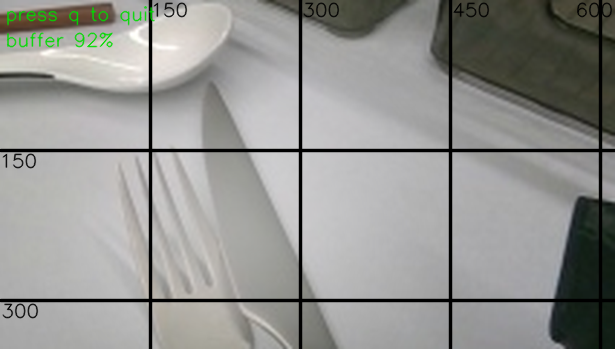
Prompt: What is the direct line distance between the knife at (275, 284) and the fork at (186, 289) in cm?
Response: 2.4 cm

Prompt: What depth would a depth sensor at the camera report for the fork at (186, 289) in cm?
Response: 16.8 cm

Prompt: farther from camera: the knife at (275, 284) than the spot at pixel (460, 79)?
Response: No

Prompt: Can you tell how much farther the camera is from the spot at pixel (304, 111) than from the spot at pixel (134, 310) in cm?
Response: 5.5 cm

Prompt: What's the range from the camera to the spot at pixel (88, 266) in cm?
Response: 17.3 cm

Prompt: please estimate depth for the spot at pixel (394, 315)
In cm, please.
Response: 16.6 cm

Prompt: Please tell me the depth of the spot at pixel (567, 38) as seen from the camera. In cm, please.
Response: 19.9 cm

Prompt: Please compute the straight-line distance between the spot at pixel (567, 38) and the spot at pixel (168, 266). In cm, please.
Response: 13.4 cm

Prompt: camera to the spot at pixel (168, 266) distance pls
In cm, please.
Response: 17.3 cm

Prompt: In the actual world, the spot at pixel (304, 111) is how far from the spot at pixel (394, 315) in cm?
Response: 8.2 cm

